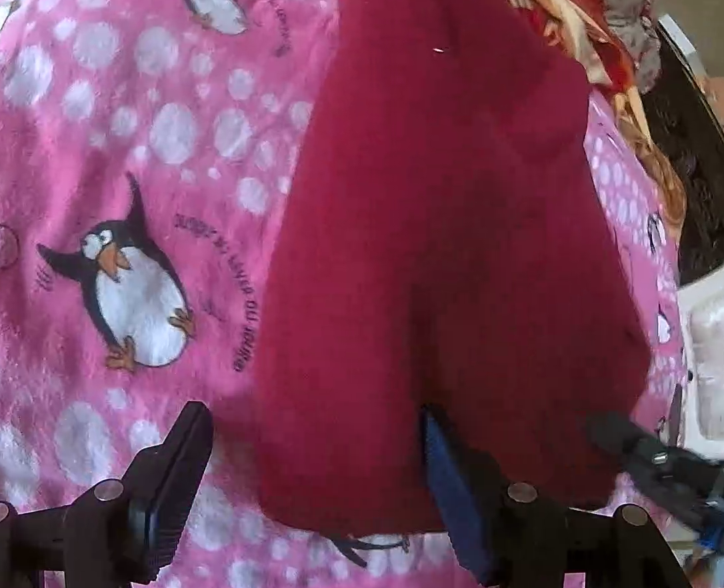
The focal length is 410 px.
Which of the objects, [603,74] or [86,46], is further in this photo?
[603,74]

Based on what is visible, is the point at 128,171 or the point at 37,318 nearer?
the point at 37,318

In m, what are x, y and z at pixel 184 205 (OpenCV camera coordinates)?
(-0.058, -0.030, 0.125)

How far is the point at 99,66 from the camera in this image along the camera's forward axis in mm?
104

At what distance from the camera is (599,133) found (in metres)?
0.323

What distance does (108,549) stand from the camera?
51mm

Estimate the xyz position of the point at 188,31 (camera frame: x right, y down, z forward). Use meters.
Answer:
(-0.067, -0.109, 0.131)

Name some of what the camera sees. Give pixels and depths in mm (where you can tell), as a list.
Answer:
- folded maroon cloth [440,211]
- pink penguin blanket [53,145]: 94 mm

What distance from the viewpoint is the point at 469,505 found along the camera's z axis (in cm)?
7.8

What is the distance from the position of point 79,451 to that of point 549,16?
48.5cm

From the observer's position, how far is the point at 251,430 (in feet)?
0.410

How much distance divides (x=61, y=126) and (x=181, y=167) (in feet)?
0.149

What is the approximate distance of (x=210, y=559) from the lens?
0.104 m

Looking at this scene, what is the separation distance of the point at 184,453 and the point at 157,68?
13.1 cm

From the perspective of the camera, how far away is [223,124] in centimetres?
13.9

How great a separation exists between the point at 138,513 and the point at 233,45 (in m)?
0.172

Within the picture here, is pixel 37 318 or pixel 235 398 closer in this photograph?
pixel 37 318

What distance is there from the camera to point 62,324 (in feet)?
0.302
